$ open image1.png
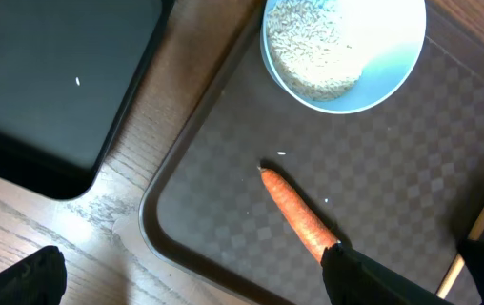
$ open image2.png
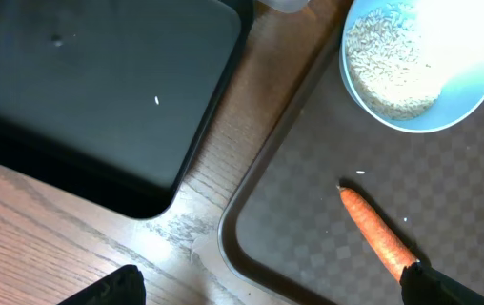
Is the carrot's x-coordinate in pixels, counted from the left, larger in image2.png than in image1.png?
Yes
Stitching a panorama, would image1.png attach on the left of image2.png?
No
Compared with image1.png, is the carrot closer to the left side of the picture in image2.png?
No
